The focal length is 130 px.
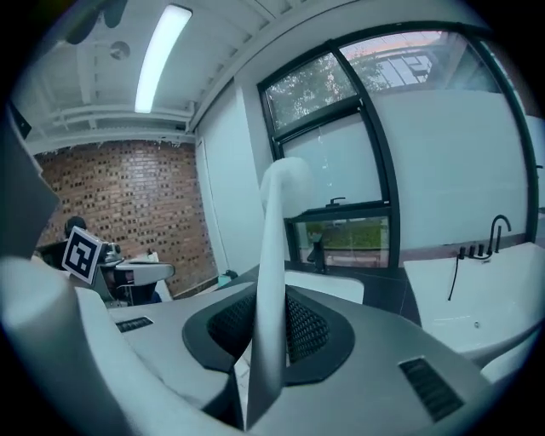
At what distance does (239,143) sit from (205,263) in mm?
2756

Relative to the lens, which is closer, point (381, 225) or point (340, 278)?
point (340, 278)

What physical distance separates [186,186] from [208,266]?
80.94 inches

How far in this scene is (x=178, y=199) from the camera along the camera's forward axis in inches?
102.43

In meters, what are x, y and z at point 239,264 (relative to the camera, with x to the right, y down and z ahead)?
(-0.523, 0.825, 2.254)

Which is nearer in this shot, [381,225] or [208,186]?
[381,225]

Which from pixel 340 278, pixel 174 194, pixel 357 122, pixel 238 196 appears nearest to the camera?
pixel 340 278

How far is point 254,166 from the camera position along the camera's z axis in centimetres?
163.1

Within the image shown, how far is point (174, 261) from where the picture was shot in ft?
7.81

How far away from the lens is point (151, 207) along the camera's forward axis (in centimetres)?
214.0

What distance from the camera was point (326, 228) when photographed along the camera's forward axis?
5.342 ft

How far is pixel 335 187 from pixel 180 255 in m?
3.20

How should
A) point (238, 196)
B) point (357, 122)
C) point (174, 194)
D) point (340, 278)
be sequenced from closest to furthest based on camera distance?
point (340, 278), point (357, 122), point (238, 196), point (174, 194)

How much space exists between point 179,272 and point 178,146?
3052 mm

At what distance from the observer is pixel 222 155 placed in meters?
2.11

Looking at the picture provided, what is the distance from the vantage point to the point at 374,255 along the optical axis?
1276mm

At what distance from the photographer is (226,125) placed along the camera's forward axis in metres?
1.92

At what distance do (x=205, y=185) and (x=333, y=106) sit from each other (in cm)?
276.1

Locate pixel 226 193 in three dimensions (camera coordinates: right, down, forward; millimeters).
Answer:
(-740, -443, 2177)

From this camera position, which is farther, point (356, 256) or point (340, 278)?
point (356, 256)

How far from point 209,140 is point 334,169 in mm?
2534

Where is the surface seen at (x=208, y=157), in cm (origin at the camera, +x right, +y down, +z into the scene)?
(-129.3, -131.3, 248.3)

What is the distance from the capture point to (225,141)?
200.9 centimetres
